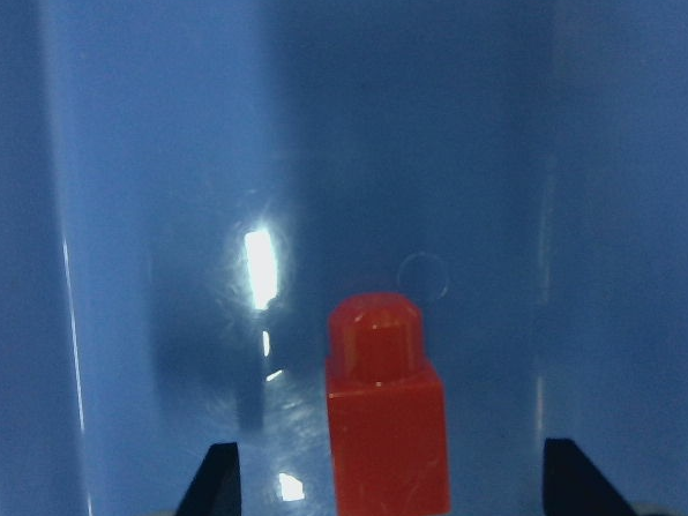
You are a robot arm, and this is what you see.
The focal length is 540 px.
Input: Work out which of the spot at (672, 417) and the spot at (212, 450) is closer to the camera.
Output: The spot at (212, 450).
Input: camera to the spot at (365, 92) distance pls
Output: About 15.5 cm.
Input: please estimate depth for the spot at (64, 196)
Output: About 15.4 cm.
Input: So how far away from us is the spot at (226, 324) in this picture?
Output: About 16.3 cm.
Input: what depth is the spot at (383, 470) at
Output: About 14.2 cm.
